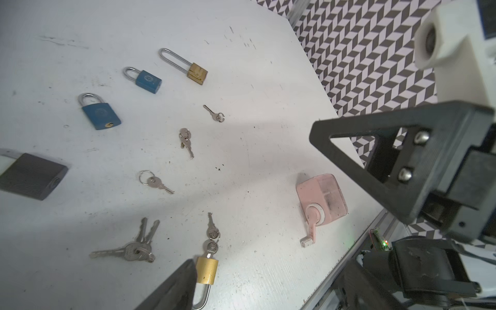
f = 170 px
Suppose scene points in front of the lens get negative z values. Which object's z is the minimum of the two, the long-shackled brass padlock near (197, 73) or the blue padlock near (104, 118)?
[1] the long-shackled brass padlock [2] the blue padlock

1

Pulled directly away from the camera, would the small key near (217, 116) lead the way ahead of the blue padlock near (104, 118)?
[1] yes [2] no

1

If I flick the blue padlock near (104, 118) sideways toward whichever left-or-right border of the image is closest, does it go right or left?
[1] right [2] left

2

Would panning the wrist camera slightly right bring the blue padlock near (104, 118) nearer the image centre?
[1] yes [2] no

2

